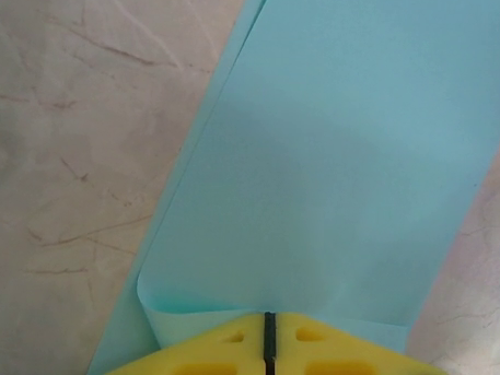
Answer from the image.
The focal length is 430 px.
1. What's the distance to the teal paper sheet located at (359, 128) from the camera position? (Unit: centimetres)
The teal paper sheet located at (359, 128) sits 9.1 centimetres from the camera.
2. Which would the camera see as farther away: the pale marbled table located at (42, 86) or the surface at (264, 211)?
Of the pale marbled table located at (42, 86) and the surface at (264, 211), the more distant from the viewpoint is the surface at (264, 211).
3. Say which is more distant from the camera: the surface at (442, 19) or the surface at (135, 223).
Comparing the surface at (135, 223) and the surface at (442, 19), the more distant object is the surface at (442, 19).
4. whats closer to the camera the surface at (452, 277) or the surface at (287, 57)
Between the surface at (452, 277) and the surface at (287, 57), the lens is nearest to the surface at (287, 57).
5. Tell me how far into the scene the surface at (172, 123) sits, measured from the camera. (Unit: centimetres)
The depth of the surface at (172, 123) is 6.7 centimetres.
